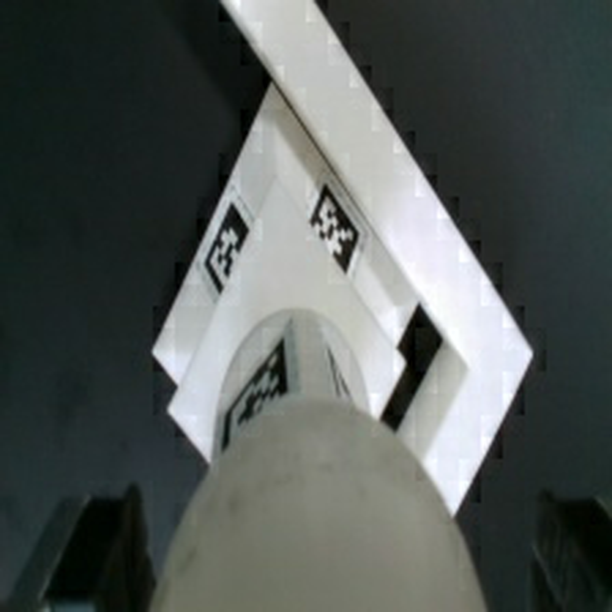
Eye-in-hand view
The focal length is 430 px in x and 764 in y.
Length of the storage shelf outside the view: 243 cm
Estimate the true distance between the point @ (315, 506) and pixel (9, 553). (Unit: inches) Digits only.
8.0
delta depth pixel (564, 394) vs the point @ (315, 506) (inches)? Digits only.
5.8
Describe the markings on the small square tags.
Blocky black-and-white code patterns
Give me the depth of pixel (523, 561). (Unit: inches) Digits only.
8.6
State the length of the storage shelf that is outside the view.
243 cm
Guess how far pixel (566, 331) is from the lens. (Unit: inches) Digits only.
8.2
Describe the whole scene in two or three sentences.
A white, angular structure made of flat panels sits on a dark surface, with black-and-white square markers stuck on it. A pale, rounded object fills the bottom centre of the view, close to the camera and out of focus. Dark, blurry gripper parts show at the lower left and lower right edges.
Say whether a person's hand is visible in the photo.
No, no hand is visible.
